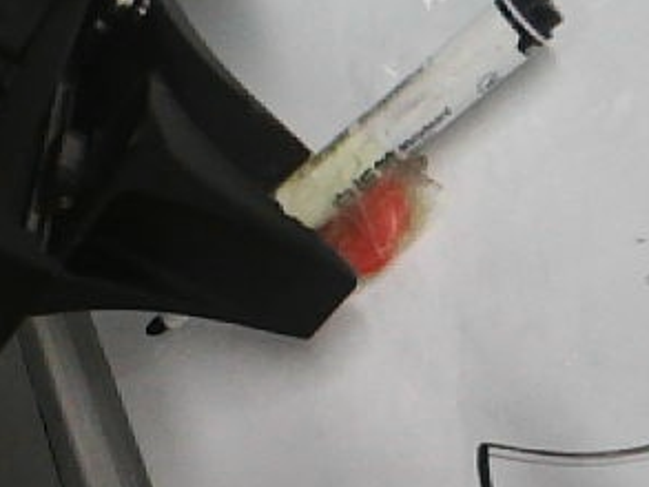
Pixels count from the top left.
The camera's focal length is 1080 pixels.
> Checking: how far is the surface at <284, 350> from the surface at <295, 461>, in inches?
Roughly 1.1 inches.
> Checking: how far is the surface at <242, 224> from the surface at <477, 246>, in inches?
Roughly 2.7 inches.
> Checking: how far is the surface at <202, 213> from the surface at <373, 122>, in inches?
Roughly 2.5 inches.
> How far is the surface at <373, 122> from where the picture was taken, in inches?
It's roughly 10.7 inches from the lens.
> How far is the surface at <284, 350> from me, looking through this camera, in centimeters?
29.8 centimeters.
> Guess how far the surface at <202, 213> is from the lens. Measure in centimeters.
About 22.9 centimeters.
